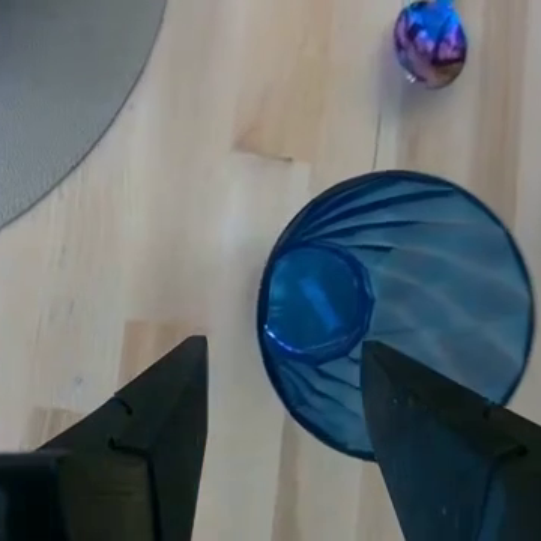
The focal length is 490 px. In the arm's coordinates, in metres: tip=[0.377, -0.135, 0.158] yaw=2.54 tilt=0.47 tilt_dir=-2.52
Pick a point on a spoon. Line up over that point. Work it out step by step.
Spoon: at (430, 38)
Spot straight below the gripper: (219, 336)
Offset right in the image ≈ 0.104 m
Offset up in the image ≈ 0.151 m
Image right, in the arm's axes = (cos(yaw), sin(yaw)) = (cos(2.54), sin(2.54)) = (-0.824, 0.566)
Image up, in the arm's axes = (-sin(yaw), cos(yaw)) = (-0.566, -0.824)
Move = offset right × image right + offset up × image up = 0.104 × (-0.824, 0.566) + 0.151 × (-0.566, -0.824) = (-0.171, -0.066) m
New position = tip + move = (0.377, -0.135) + (-0.171, -0.066) = (0.206, -0.201) m
Length of the move = √((-0.171)² + (-0.066)²) = 0.183 m
Already lined up (within 0.02 m)? 0.183 ≥ 0.02, so no
